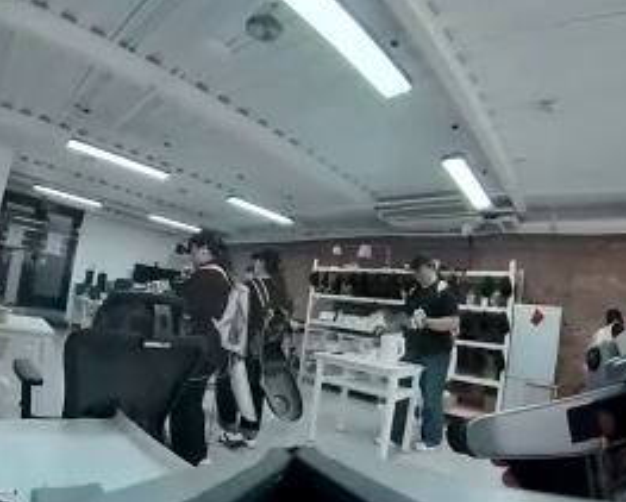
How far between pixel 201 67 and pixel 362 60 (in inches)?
57.47

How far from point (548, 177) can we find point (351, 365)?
115.16 inches

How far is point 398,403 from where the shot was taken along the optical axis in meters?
3.002

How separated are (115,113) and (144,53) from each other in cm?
118.4

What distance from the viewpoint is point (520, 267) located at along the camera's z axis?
4.268 m

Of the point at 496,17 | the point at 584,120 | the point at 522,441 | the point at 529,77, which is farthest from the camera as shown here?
the point at 584,120

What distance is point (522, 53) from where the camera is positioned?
6.683 feet

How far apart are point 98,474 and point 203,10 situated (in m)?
2.527

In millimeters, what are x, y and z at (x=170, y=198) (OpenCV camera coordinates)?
(-2115, -795, 5072)

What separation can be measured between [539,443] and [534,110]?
316.9 cm

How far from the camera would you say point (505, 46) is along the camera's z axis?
6.604ft

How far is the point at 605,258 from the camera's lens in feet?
12.242

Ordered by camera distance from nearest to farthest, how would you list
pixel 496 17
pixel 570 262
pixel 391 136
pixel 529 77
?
pixel 496 17
pixel 529 77
pixel 391 136
pixel 570 262

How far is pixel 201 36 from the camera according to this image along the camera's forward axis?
229.2cm

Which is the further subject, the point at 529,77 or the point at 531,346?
the point at 531,346

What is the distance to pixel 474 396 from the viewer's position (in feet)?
13.130

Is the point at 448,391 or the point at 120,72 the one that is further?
the point at 448,391

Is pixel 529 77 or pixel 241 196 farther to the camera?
pixel 241 196

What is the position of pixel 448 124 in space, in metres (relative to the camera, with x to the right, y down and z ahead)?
(1.208, -1.120, 3.035)

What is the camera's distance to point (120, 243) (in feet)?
16.711

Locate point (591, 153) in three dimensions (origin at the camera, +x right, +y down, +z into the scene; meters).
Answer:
(2.642, -0.935, 2.932)

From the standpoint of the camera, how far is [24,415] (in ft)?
3.350

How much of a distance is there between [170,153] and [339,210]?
7.936ft
